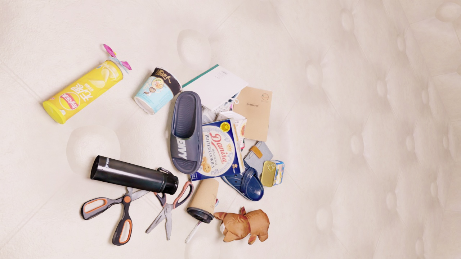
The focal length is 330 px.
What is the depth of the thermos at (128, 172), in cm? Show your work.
Opposite edges: (92, 166), (177, 185)
Actual size parallel to the image plane ≈ 25.6 cm
Size in the image = √((177 − 92)² + (185 − 166)²) = 87 px
Distance = focal length × actual size / size in the image = 330 × 25.6 / 87 = 97.1 cm
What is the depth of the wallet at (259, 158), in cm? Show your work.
Opposite edges: (266, 144), (250, 166)
Actual size parallel to the image plane ≈ 11.0 cm
Size in the image = √((266 − 250)² + (166 − 144)²) = 27 px
Distance = focal length × actual size / size in the image = 330 × 11.0 / 27 = 134.4 cm
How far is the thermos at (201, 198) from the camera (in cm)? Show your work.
Opposite edges: (214, 179), (197, 219)
Actual size parallel to the image plane ≈ 14.7 cm
Size in the image = √((214 − 197)² + (219 − 179)²) = 43 px
Distance = focal length × actual size / size in the image = 330 × 14.7 / 43 = 112.8 cm
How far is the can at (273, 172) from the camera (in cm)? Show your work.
Opposite edges: (271, 160), (271, 187)
Actual size parallel to the image plane ≈ 10.5 cm
Size in the image = 187 − 160 = 27 px
Distance = focal length × actual size / size in the image = 330 × 10.5 / 27 = 128.3 cm
